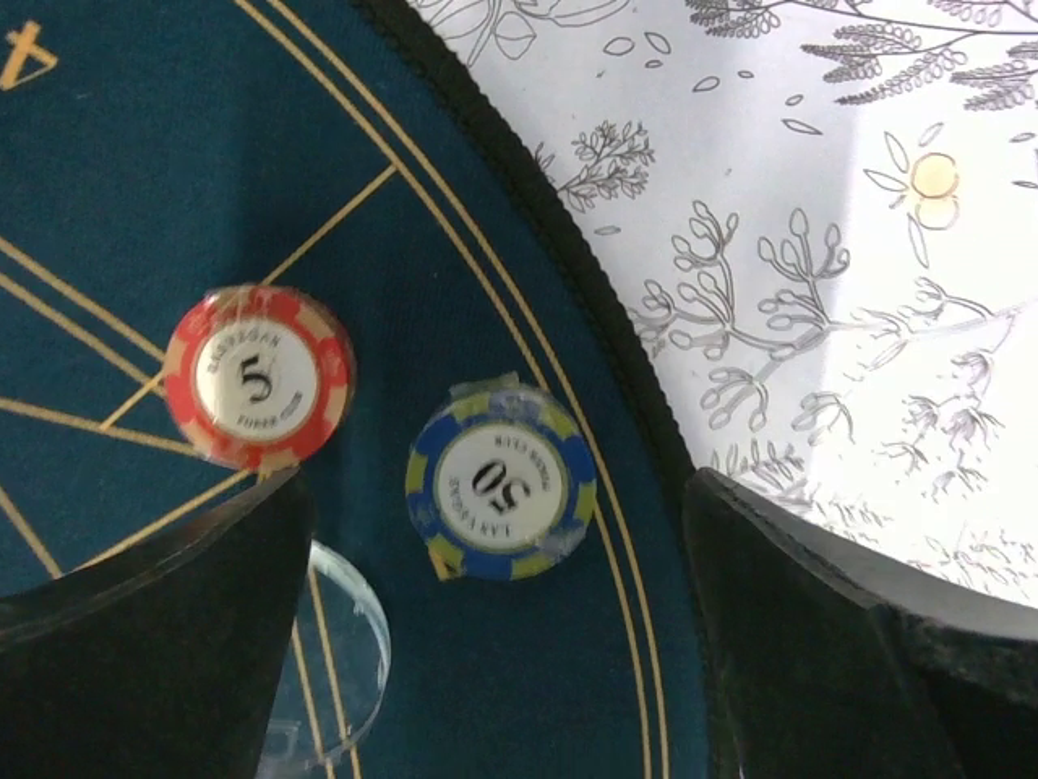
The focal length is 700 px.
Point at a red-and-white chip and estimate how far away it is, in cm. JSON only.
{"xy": [261, 356], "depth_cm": 15.0}
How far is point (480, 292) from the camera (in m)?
0.162
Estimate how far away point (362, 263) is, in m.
0.160
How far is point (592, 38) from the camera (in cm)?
15.6
